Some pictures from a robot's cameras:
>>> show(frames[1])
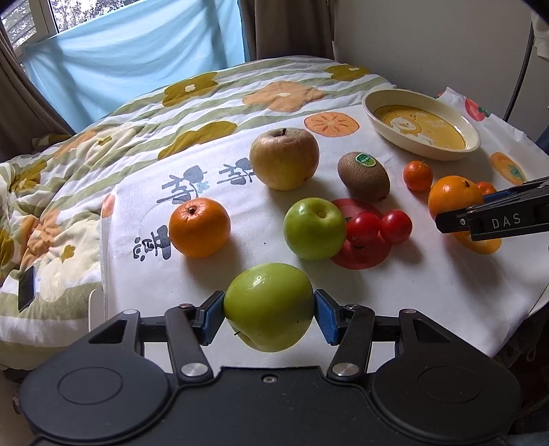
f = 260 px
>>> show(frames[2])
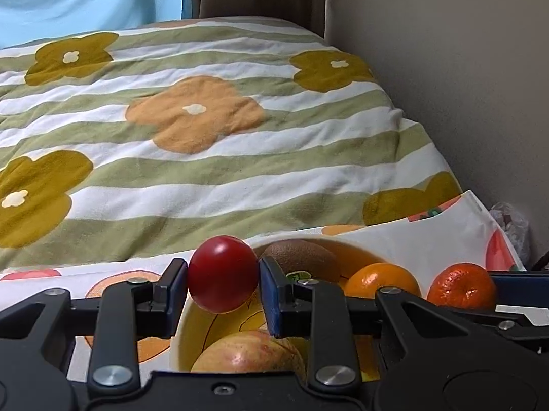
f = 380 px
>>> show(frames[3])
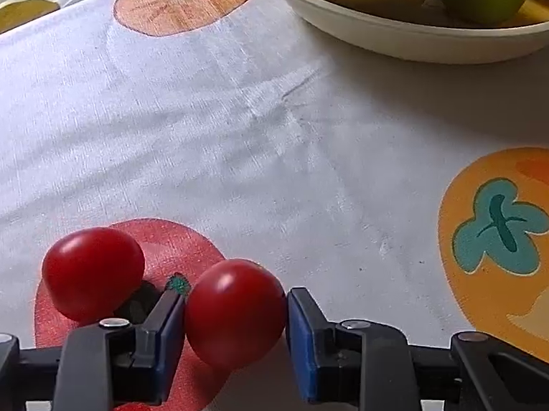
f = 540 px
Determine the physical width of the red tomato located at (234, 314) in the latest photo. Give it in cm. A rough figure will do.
3 cm
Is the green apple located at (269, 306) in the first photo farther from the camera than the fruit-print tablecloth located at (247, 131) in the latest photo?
no
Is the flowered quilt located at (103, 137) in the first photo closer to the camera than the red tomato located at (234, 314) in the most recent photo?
no
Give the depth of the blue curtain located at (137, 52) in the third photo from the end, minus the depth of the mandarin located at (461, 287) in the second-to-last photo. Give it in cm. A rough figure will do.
87 cm
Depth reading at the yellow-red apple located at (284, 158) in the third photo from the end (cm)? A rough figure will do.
24 cm
